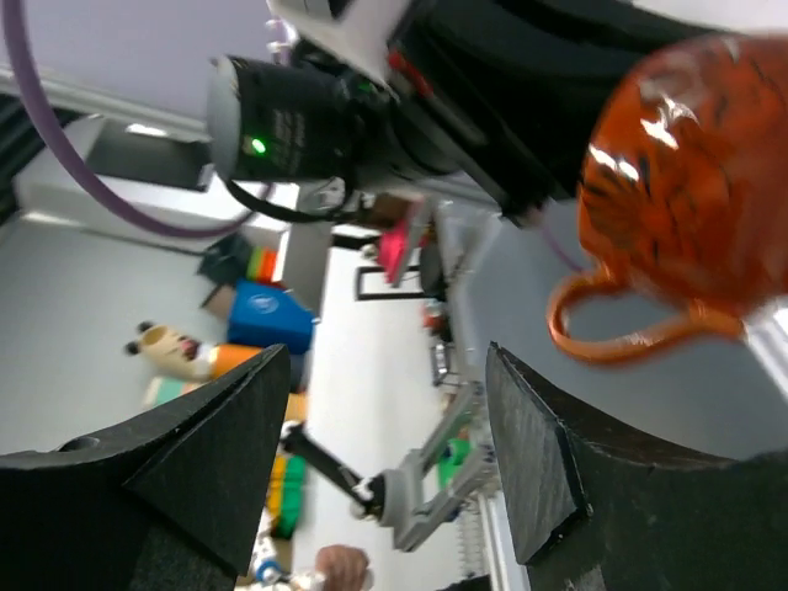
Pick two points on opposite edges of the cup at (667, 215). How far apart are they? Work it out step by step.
True span: about 8.4 cm
Endpoints: (667, 48), (667, 349)
Apparent span = 349 - 48 = 301 px
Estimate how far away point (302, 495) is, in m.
2.165
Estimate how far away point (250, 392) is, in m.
0.109
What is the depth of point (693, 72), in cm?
12.2
